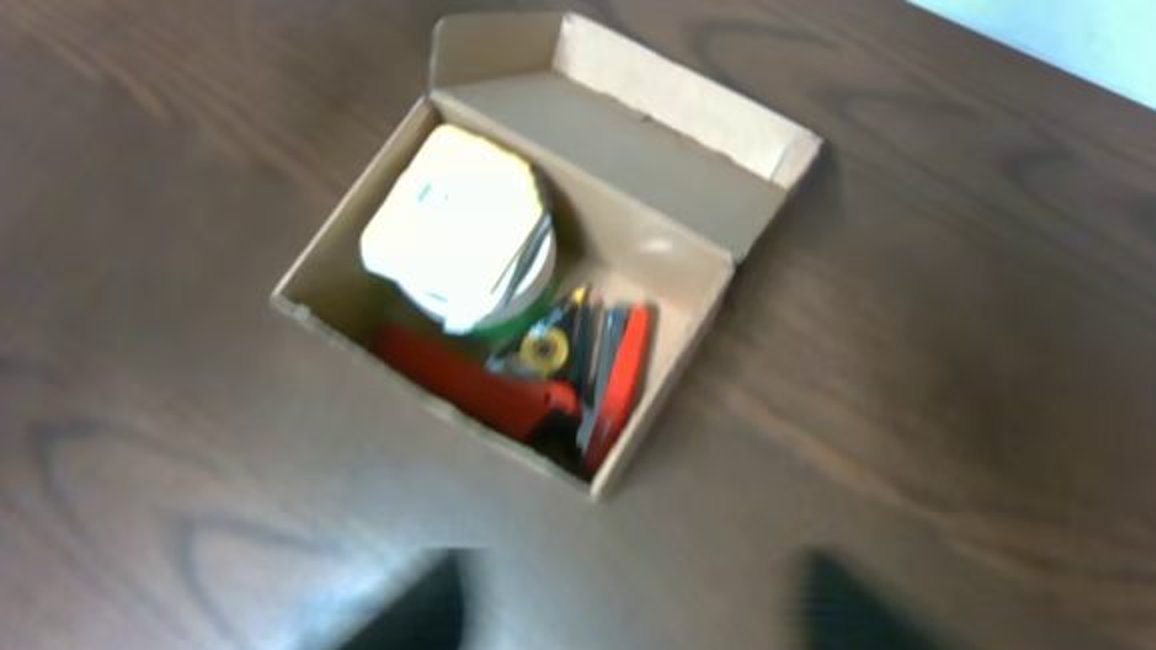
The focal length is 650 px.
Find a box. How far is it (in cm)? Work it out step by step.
Location: (673, 163)
Edge pixels: (422, 427), (650, 50)
Span in pixels = √((650 - 422)² + (427 - 50)²) = 441 px
True span ≈ 28.6 cm
Distance = focal length × true span / span in pixels = 650 × 28.6 / 441 = 42.2 cm
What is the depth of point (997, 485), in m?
0.394
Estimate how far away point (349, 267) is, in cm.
36.5
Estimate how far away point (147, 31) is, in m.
0.474
